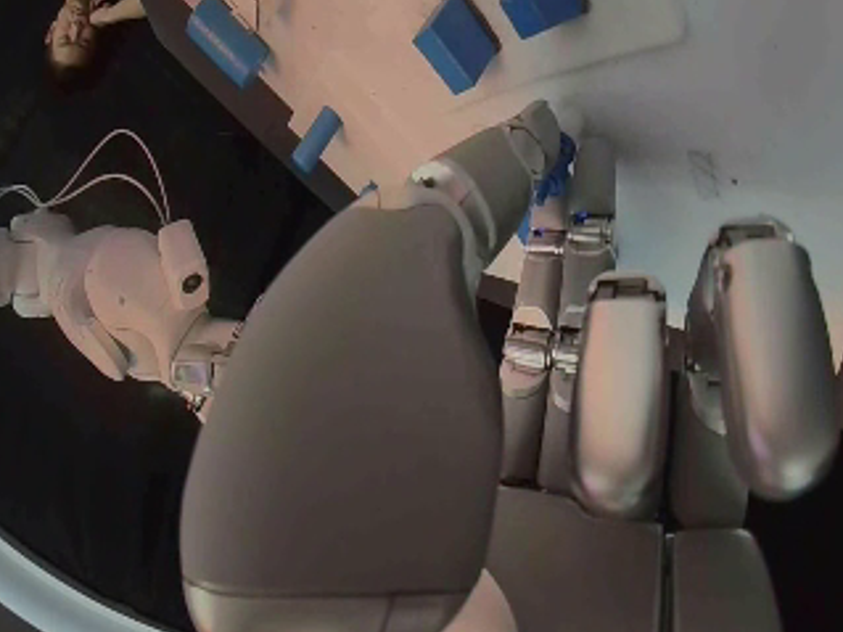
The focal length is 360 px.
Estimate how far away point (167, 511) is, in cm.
72.0
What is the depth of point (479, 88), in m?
0.133
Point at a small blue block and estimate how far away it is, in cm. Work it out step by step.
Location: (458, 43)
Opposite edges: (433, 17), (484, 68)
Size in the image = √((484 - 433)² + (68 - 17)²) = 72 px
Physical size ≈ 2.0 cm
Depth = focal length · physical size / size in the image = 360 · 2.0 / 72 = 10.0 cm
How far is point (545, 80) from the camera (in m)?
0.119
